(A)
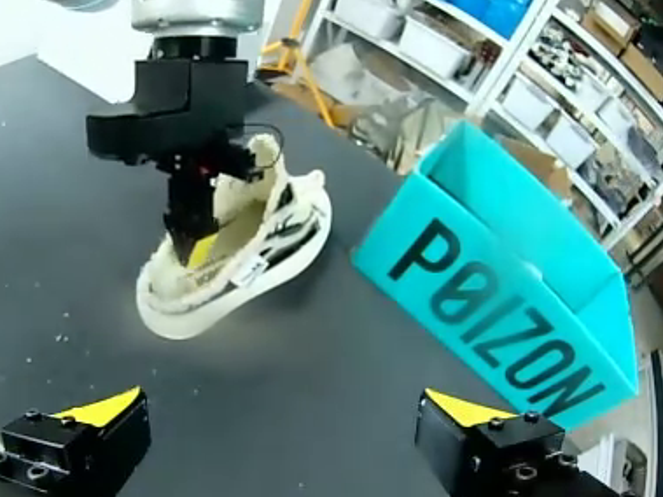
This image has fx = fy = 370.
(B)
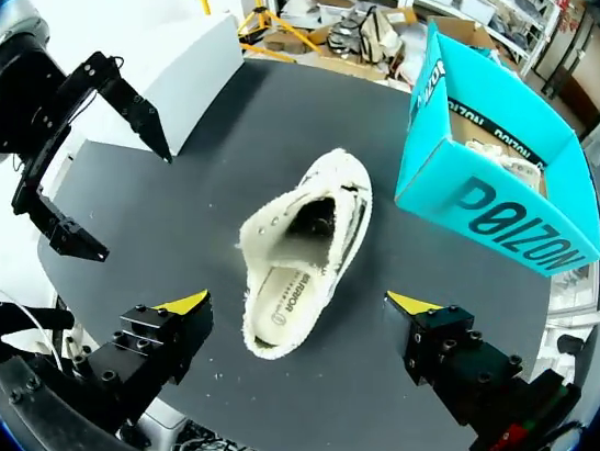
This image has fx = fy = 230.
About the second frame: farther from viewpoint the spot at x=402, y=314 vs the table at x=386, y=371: The table at x=386, y=371
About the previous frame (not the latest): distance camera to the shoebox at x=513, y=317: 14.6 inches
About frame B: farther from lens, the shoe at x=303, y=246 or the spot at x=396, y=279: The spot at x=396, y=279
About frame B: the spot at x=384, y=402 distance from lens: 8.9 inches
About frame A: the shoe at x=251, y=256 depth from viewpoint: 12.8 inches
